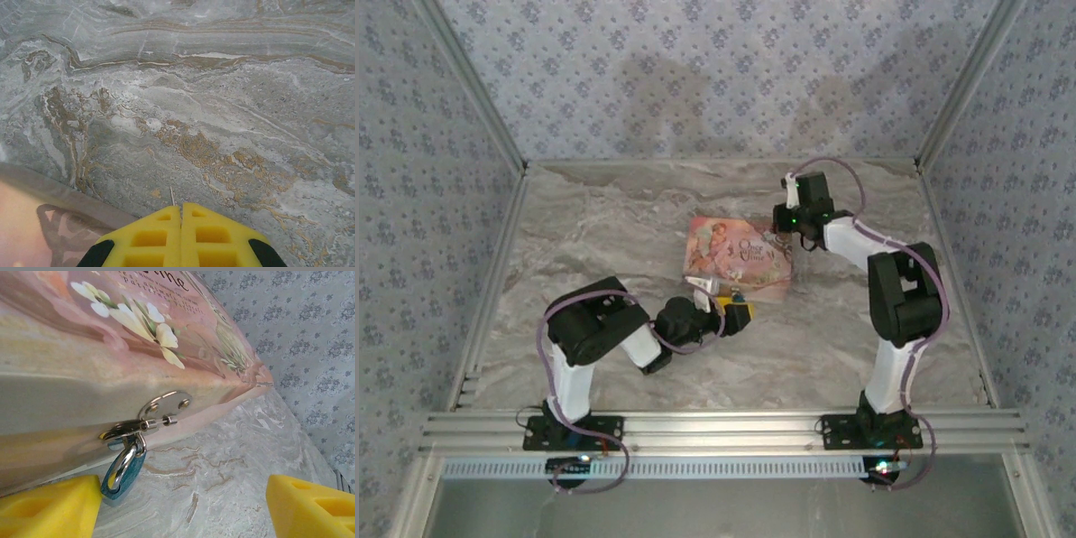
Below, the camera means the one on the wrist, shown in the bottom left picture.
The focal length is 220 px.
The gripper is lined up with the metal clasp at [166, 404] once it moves 0.2 in to the left and 1.5 in up.
